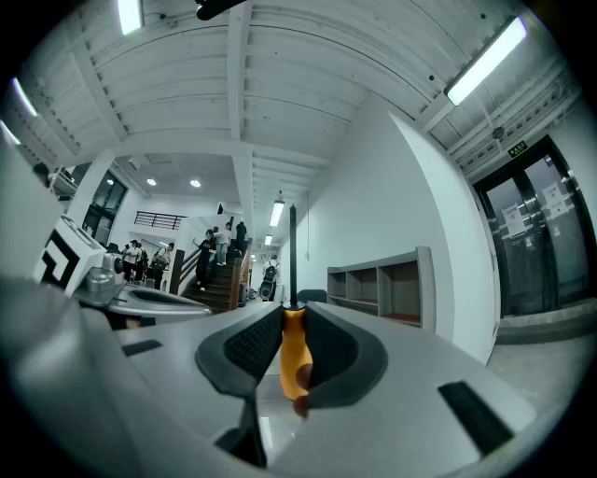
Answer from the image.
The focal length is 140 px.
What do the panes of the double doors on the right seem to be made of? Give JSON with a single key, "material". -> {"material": "glass"}
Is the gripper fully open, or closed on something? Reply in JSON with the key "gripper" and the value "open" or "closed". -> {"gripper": "closed"}
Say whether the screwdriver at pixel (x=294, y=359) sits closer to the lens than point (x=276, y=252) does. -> yes
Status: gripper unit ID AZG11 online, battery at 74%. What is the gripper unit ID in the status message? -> The gripper unit ID is AZG11.
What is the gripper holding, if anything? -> An orange-handled screwdriver
